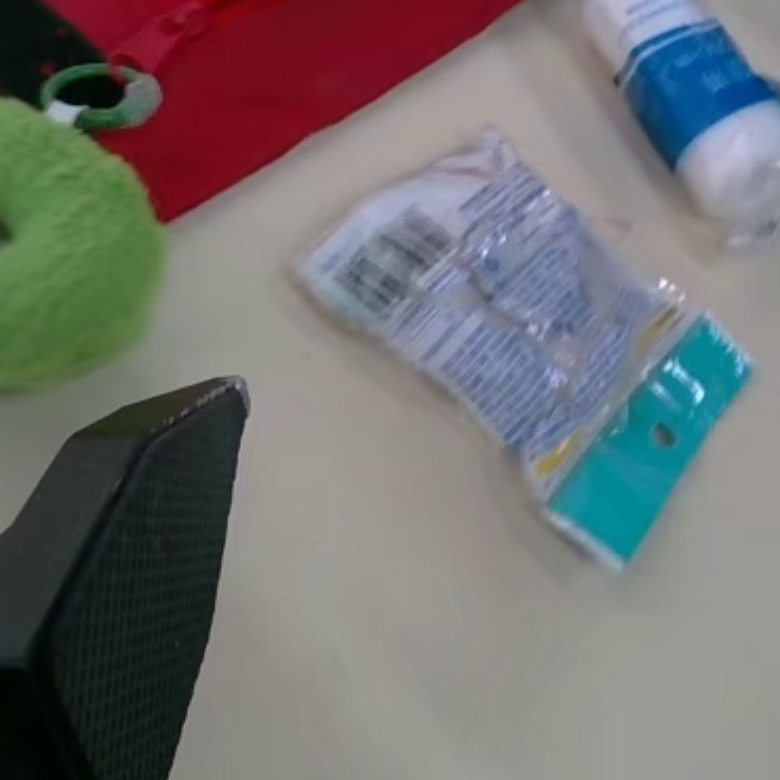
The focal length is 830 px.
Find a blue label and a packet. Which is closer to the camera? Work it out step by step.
Blue label: pixel (686, 81), depth ≈ 23.4 cm
Packet: pixel (466, 266), depth ≈ 19.5 cm
Comparison: 19.5 < 23.4
Closer: packet
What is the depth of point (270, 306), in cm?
17.2
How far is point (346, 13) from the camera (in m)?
0.224
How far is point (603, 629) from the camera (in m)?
0.160
